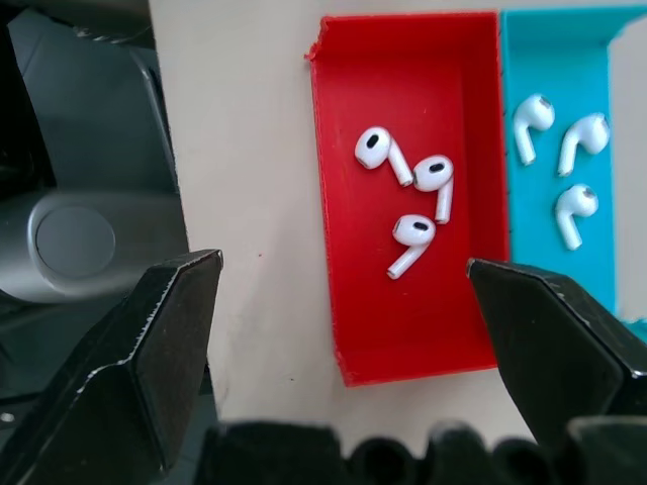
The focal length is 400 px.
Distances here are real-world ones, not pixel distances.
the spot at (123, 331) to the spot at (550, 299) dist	7.2cm
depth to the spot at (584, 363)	6.3cm
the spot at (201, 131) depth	18.3cm
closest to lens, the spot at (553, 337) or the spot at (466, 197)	The spot at (553, 337)
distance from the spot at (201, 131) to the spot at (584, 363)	16.9cm
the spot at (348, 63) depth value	18.3cm
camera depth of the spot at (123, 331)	6.0cm
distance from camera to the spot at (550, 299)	7.0cm
